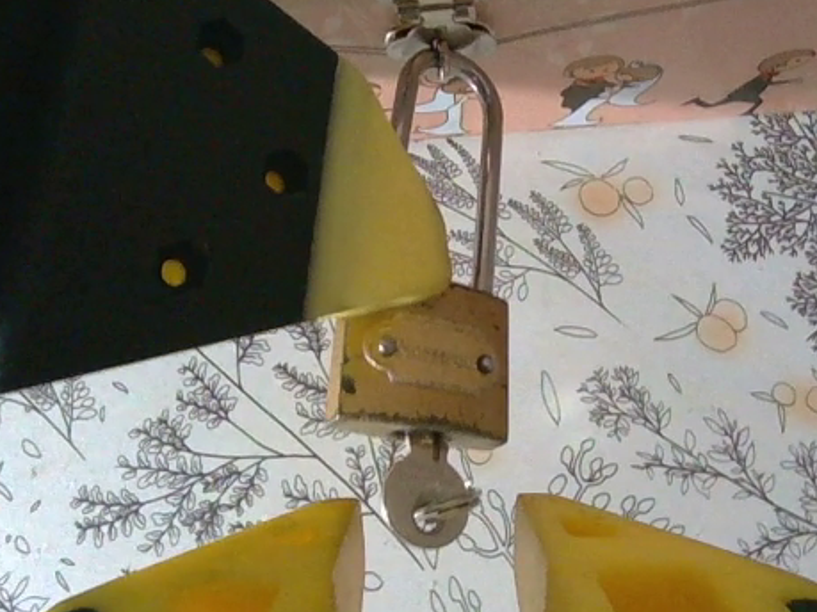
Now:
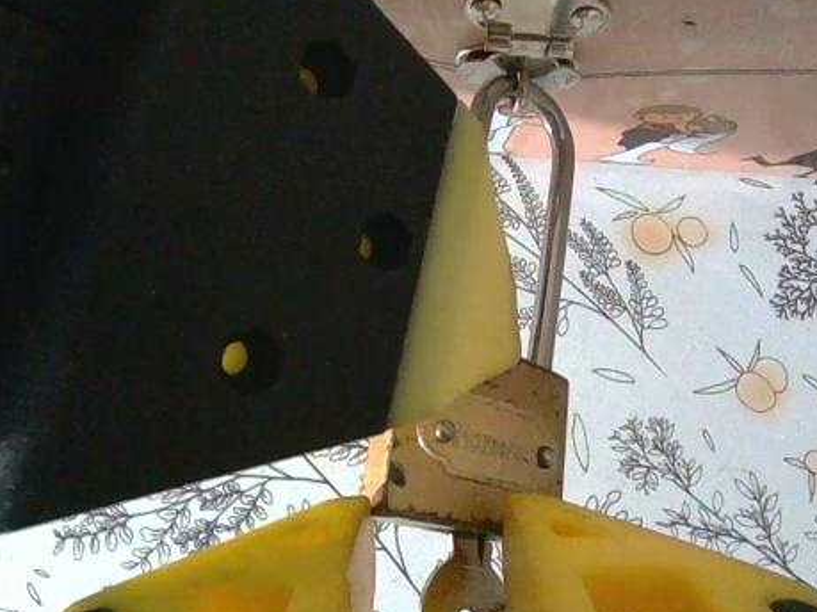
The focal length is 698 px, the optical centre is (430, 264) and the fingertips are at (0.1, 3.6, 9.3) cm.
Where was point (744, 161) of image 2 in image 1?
[685, 105]
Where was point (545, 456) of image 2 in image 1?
[485, 363]
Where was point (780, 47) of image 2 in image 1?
out of view
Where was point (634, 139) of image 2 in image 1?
[575, 99]
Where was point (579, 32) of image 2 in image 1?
out of view
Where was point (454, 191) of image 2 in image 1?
[346, 128]
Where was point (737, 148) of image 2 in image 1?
[673, 92]
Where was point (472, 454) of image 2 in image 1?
[415, 364]
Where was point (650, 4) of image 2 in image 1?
out of view
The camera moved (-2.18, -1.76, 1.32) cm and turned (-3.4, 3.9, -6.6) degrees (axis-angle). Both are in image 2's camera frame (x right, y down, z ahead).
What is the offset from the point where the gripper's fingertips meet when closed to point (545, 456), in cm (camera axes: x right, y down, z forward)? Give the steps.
Match in image 1: (485, 363)
Lens distortion: small
With the camera's turn undone = (485, 363) rotated by (3.4, -3.9, 6.6) degrees = (428, 324)
Parallax in y = 324 − 456 = -132 px
Pixels from centre = 324 − 264 = 60 px
Depth = (focal length × move down − pixels from centre × move ahead) / parallax = (698 × (-1.76) − 60 × 1.32) / (-132) = (-1228.48 − 79.2) / (-132) = -1307.68 / (-132) = 9.9 cm
Right of the camera = (x − centre x) × depth / focal length = (545 − 430) × 9.9 / 698 = 1.6 cm
Down from the camera = (y − centre y) × depth / focal length = (456 − 264) × 9.9 / 698 = 2.7 cm
Offset = (right, down, depth) − fingertips = (1.6, 2.7, 9.9) − (0.1, 3.6, 9.3) = (1.5, -0.9, 0.6) cm
Would the fingertips close on that exact spot? maybe
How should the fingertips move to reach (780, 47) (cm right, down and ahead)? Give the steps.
Match in image 1: out of view, so can't triangulate
Depth by eye ≈ 12.7 cm
Right of the camera = (x − centre x) × depth / focal length = (780 − 430) × 12.7 / 698 = 6.4 cm
Down from the camera = (y − centre y) × depth / focal length = (47 − 264) × 12.7 / 698 = -3.9 cm
Offset = (right, down, depth) − fingertips = (6.4, -3.9, 12.7) − (0.1, 3.6, 9.3) = (6.3, -7.5, 3.4) cm
Would the fingertips close on that exact spot? no
